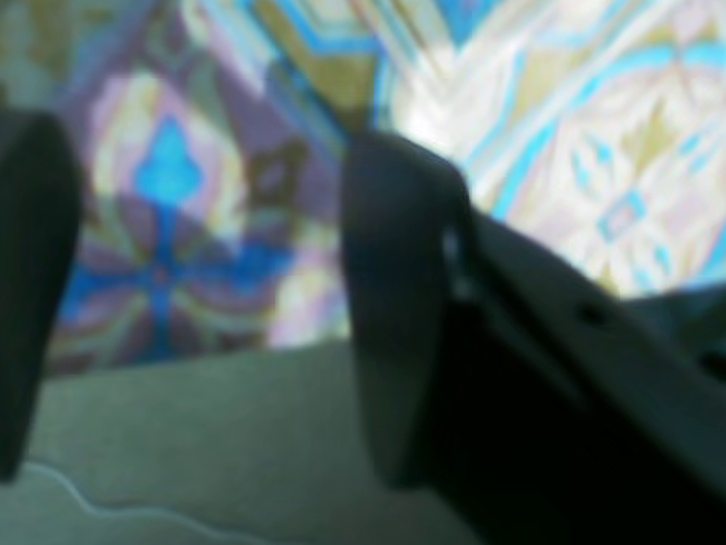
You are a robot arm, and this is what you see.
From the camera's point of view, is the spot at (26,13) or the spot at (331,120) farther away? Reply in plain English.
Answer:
I think the spot at (331,120).
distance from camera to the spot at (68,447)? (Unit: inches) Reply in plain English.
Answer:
Somewhere near 44.3 in.
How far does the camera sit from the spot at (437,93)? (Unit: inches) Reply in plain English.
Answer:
I'd estimate 7.3 in.
